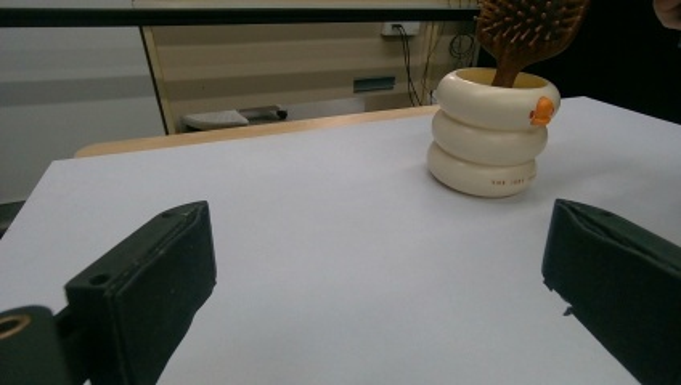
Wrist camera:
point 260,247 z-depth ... 0.255 meters
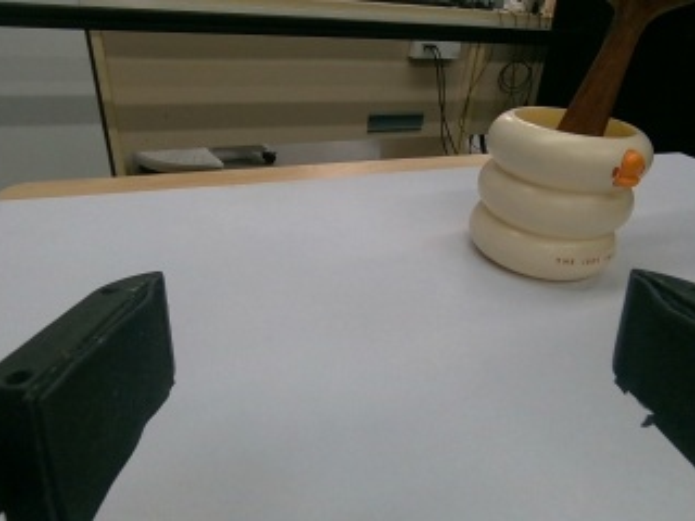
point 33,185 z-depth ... 0.445 meters
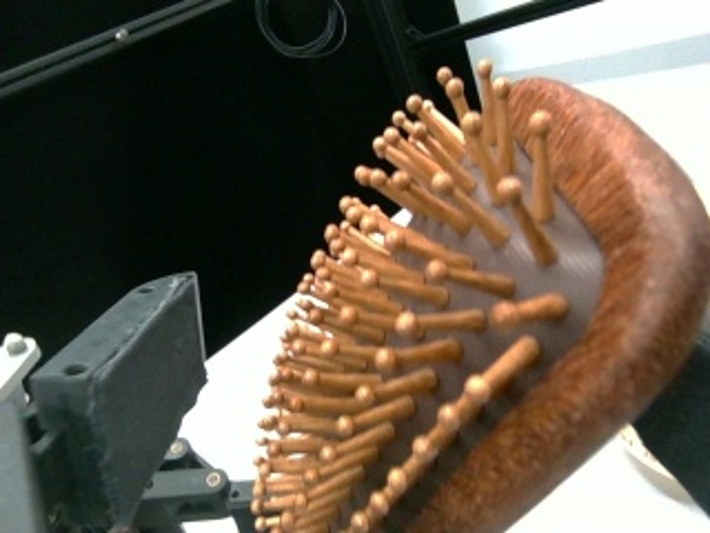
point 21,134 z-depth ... 1.042 meters
